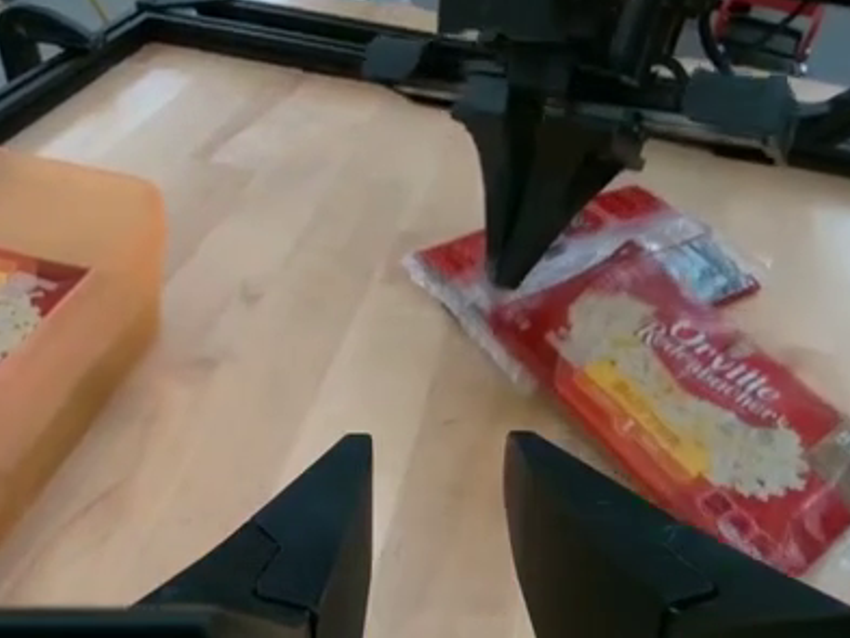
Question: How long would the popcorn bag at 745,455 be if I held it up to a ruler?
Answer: 153 millimetres

